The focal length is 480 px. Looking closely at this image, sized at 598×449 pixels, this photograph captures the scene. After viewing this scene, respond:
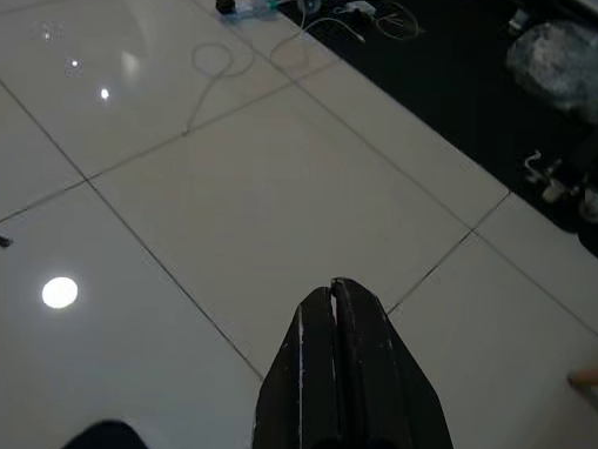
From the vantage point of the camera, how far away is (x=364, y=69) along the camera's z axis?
124.0cm

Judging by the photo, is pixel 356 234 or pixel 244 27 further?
pixel 244 27

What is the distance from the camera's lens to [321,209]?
0.96m

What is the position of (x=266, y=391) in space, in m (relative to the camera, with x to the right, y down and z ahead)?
(-0.005, 0.028, 0.080)

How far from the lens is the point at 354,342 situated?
81mm

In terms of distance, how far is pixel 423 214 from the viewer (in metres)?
1.01

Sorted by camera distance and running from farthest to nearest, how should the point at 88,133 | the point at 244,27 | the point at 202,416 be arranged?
the point at 244,27 → the point at 88,133 → the point at 202,416

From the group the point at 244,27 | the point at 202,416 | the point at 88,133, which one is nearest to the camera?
the point at 202,416

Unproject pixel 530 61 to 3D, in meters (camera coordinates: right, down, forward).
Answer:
(0.655, -0.459, 1.348)

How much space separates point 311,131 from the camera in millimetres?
1074

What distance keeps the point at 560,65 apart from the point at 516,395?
0.95 meters

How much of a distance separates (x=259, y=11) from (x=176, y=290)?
82.6 cm

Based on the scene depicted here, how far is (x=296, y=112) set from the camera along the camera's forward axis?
109.5cm

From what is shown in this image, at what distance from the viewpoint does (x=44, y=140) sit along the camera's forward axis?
913mm

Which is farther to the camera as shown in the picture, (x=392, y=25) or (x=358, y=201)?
(x=392, y=25)

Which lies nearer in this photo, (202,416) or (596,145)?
(202,416)

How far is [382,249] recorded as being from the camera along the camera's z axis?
941 mm

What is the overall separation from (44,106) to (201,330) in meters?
0.57

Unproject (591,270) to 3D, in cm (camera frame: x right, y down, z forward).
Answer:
(63.9, 10.2, 104.3)

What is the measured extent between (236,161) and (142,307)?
1.168 ft

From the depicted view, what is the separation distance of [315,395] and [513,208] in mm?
1133

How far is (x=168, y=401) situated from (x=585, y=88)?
4.281 feet

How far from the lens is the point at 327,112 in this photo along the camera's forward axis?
1118mm
